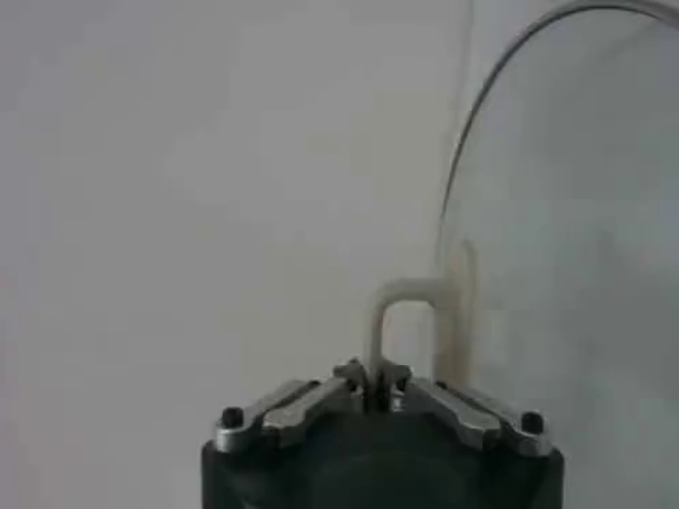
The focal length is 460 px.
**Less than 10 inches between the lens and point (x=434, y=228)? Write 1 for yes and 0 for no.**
0

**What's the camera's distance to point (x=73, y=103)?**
Around 18.6 inches.

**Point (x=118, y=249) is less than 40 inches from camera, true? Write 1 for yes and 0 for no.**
1

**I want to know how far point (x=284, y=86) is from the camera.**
Its depth is about 18.7 inches.

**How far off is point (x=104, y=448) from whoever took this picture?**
Roughly 20.7 inches from the viewpoint.

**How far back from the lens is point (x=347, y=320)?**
Depth: 20.3 inches.

